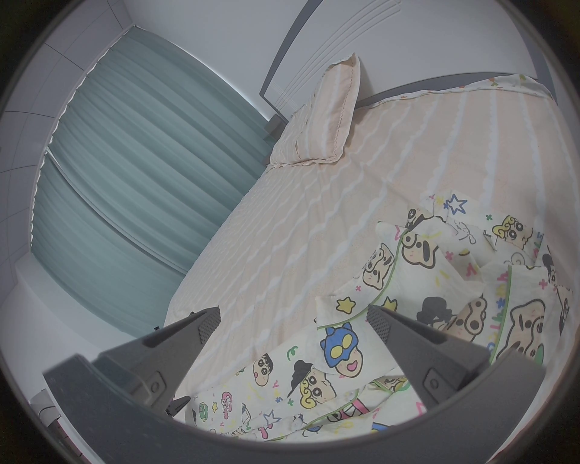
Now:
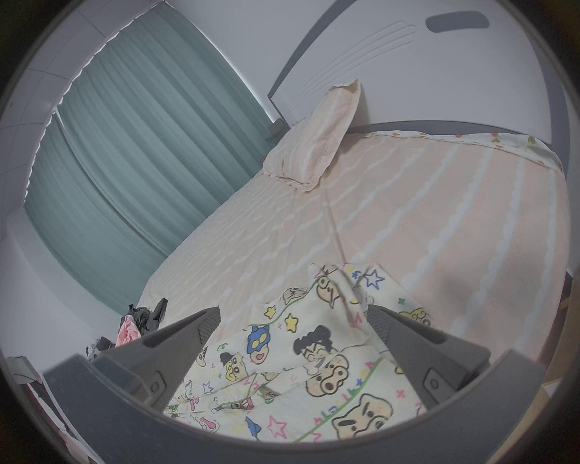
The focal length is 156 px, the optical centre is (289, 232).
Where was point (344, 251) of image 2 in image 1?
[408, 195]
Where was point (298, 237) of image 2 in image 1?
[346, 200]
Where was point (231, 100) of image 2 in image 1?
[223, 106]
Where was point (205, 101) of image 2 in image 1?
[198, 112]
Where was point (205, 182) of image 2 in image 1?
[212, 192]
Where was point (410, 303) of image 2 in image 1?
[497, 216]
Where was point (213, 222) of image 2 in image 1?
[229, 226]
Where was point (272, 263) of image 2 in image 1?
[324, 233]
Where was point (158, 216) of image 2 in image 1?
[170, 234]
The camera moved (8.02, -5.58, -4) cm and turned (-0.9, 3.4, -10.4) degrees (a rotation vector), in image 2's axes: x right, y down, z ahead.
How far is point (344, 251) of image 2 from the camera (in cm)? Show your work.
In image 1: (408, 195)
Lens distortion: too large to triangulate
Depth: about 23.9 cm
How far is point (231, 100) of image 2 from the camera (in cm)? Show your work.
In image 1: (223, 106)
Lens distortion: too large to triangulate
Depth: about 113.3 cm
